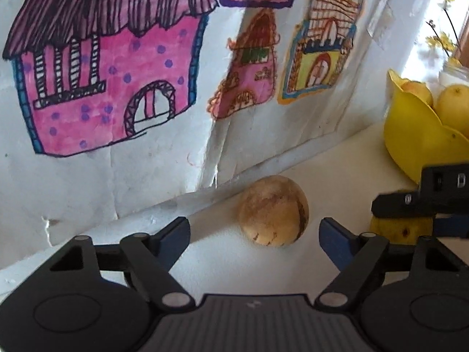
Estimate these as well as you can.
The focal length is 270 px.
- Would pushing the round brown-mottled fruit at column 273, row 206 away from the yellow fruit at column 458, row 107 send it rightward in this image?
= no
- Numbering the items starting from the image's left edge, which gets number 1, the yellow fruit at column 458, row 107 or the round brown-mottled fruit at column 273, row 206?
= the round brown-mottled fruit
